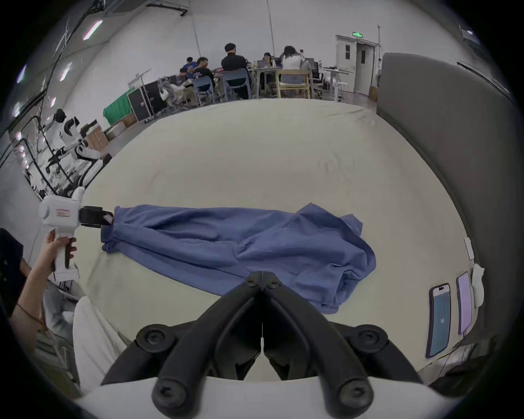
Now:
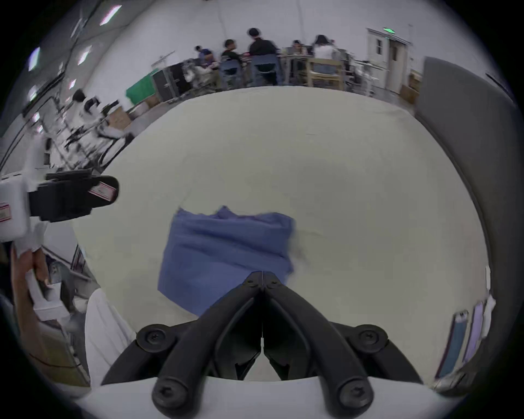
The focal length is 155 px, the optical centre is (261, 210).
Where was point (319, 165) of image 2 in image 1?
[271, 168]
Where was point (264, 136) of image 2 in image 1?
[225, 148]
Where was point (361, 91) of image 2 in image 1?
[329, 97]
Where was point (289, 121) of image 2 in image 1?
[248, 133]
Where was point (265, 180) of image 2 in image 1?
[222, 186]
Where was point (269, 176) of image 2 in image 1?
[226, 183]
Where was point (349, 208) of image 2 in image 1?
[297, 201]
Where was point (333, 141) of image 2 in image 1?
[287, 146]
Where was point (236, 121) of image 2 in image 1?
[202, 137]
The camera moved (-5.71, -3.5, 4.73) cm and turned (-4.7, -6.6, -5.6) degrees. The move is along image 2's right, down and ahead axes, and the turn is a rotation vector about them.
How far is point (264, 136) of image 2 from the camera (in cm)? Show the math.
In image 1: (225, 148)
Lens distortion: too large to triangulate
Estimated depth ≈ 47.8 cm
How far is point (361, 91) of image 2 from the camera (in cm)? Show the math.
In image 1: (329, 97)
Lens distortion: too large to triangulate
Estimated depth ≈ 246.1 cm
